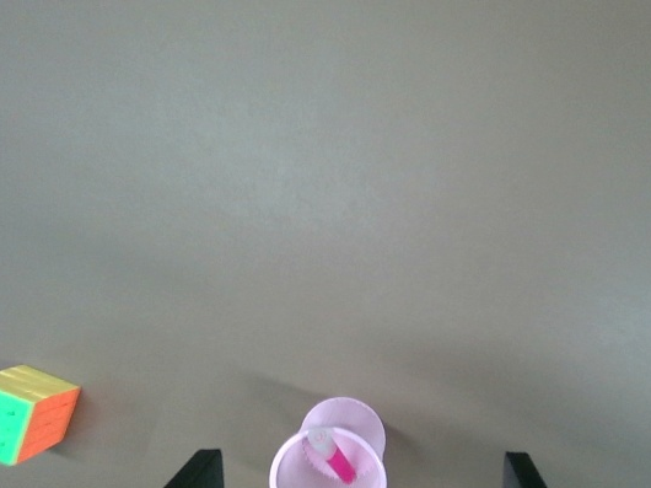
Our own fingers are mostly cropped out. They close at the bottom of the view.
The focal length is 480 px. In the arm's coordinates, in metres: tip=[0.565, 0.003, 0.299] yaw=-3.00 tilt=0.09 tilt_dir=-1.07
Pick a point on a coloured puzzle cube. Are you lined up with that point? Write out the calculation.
Coloured puzzle cube: at (36, 413)
Where the gripper would land: (394, 364)
Error right in the picture ~ -0.311 m
Error up in the picture ~ -0.032 m
Picture right, in the arm's axes = (cos(yaw), sin(yaw)) = (cos(-3.00), sin(-3.00)) = (-0.990, -0.141)
Picture up, in the arm's axes = (-sin(yaw), cos(yaw)) = (0.141, -0.990)
Move = error right * picture right + error up * picture up = -0.311 * (-0.990, -0.141) + (-0.032) * (0.141, -0.990) = (0.303, 0.076) m
Target = tip + move = (0.565, 0.003) + (0.303, 0.076) = (0.868, 0.079) m
Distance to move = sqrt(0.303**2 + 0.076**2) = 0.312 m
Lined up (within 0.02 m)? 0.312 >= 0.02, so no
